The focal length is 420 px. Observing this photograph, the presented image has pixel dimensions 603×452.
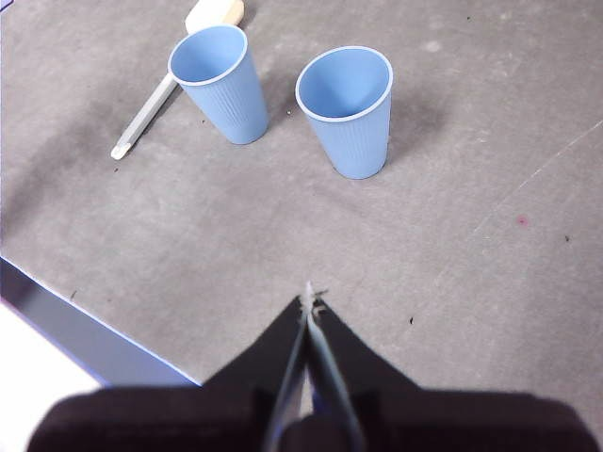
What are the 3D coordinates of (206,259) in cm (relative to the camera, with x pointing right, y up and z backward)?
(-10.5, -3.6, -43.8)

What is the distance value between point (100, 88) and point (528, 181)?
0.562m

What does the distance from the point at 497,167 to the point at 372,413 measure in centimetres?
39.1

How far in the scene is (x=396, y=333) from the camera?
360mm

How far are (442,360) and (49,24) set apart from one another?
2.642ft

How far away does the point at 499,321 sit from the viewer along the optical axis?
0.345 m

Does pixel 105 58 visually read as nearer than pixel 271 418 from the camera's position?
No

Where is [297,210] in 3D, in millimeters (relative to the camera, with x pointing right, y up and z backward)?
(-12, 15, -438)

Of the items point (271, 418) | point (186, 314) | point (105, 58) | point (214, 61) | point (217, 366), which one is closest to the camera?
point (271, 418)

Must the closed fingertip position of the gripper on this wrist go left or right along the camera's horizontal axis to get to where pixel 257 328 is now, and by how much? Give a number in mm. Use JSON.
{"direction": "left", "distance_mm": 47}

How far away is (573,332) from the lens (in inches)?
12.90

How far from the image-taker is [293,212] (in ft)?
1.438

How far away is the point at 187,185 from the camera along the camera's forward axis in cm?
48.8

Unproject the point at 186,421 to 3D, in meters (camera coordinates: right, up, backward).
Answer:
(-0.015, -0.024, -0.053)

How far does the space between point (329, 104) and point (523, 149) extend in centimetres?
19.0

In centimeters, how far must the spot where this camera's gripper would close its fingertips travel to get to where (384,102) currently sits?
25.2

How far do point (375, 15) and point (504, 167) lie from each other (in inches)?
10.63

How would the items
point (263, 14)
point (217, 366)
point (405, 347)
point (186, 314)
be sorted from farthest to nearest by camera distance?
point (263, 14) → point (186, 314) → point (217, 366) → point (405, 347)

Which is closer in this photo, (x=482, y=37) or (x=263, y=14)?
(x=482, y=37)

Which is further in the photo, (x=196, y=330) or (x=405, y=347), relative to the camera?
(x=196, y=330)

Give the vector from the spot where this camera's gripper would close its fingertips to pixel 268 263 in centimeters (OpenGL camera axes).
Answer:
(-4.0, -1.2, -28.5)

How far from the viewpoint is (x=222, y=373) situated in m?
0.085

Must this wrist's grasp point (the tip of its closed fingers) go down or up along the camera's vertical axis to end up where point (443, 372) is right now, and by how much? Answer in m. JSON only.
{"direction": "down", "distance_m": 0.091}

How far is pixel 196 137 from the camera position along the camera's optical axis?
51.8 cm

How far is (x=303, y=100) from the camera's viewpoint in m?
0.367

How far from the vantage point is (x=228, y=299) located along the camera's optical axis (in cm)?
41.1

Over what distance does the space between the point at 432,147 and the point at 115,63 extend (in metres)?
0.479
